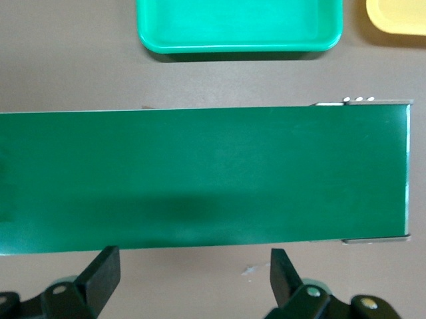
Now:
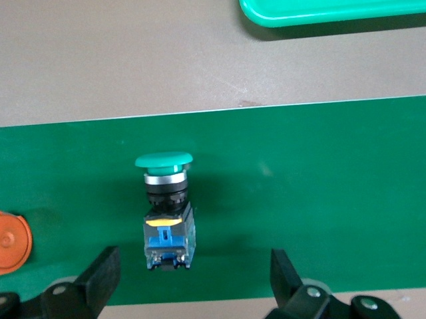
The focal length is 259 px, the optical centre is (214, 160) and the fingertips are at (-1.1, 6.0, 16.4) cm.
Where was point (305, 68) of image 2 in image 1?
[193, 84]
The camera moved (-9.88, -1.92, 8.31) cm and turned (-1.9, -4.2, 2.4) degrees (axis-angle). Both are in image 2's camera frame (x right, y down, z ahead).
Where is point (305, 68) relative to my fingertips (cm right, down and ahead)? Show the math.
In image 1: (193, 84)
Lens distortion: small
With the camera's turn undone = (193, 84) rotated by (1.9, 4.2, -2.4) degrees = (209, 75)
Disparity in x = 209 - 305 = -96 px
Pixels from centre = 209 - 214 = -5 px
Depth = (focal length * move right - pixels from centre * move ahead) / disparity = (259 * (-9.88) - (-5) * 8.31) / (-96) = (-2558.92 - (-41.55)) / (-96) = -2517.37 / (-96) = 26.2 cm
Right of the camera: about 9.3 cm
Down from the camera: about -9.5 cm
Offset = (right, down, depth) - fingertips = (9.3, -9.5, 26.2) - (-1.1, 6.0, 16.4) = (10.4, -15.5, 9.8) cm
Between the fingers? no
